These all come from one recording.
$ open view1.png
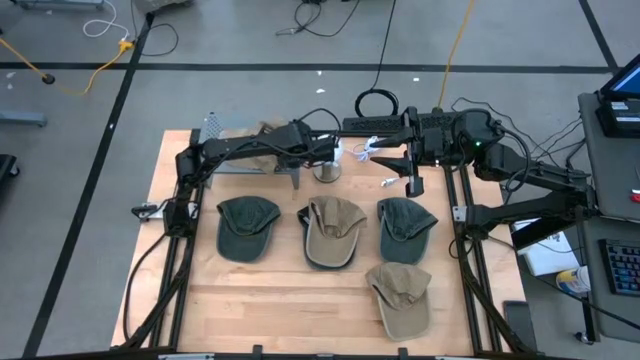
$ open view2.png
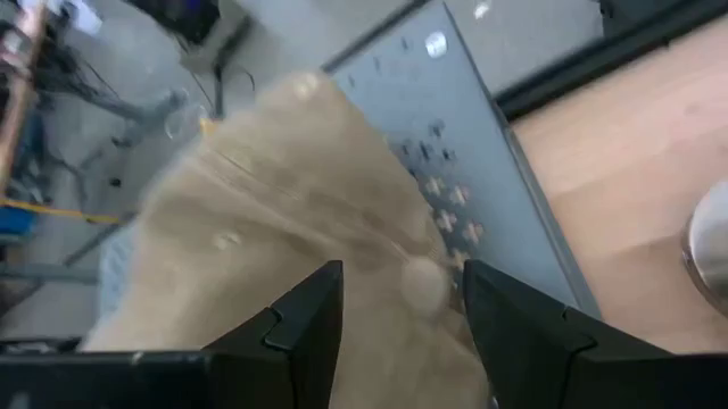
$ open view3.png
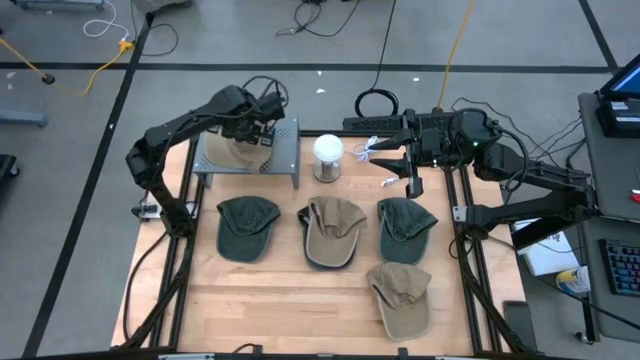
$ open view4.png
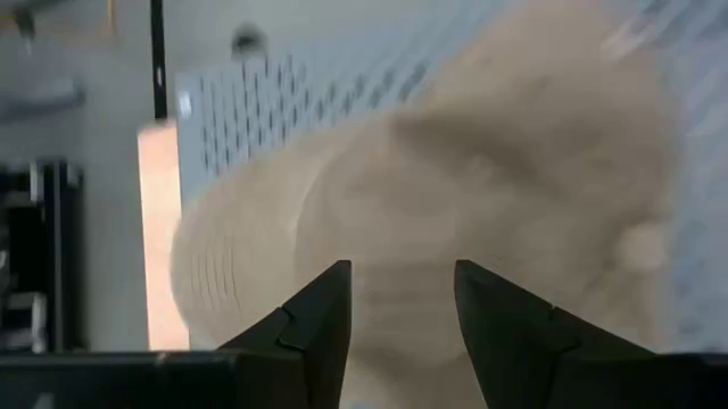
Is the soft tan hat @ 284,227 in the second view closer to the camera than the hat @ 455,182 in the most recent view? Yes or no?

Yes

